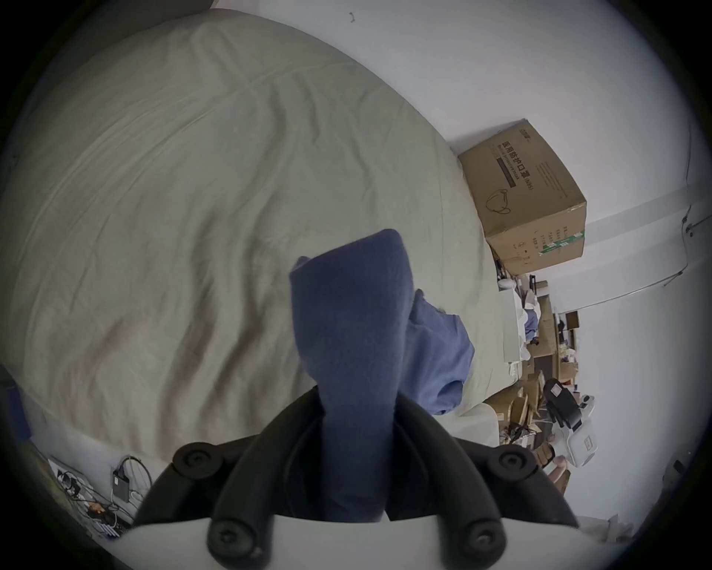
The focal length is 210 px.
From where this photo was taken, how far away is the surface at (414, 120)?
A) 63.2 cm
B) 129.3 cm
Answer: A
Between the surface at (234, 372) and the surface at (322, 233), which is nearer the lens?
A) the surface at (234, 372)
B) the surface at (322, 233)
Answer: A
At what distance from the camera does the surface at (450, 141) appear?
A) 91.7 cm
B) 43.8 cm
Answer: A
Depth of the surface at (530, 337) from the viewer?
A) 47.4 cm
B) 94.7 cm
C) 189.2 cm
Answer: B
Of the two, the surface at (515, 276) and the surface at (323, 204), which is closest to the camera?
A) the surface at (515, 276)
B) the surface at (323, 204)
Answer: B
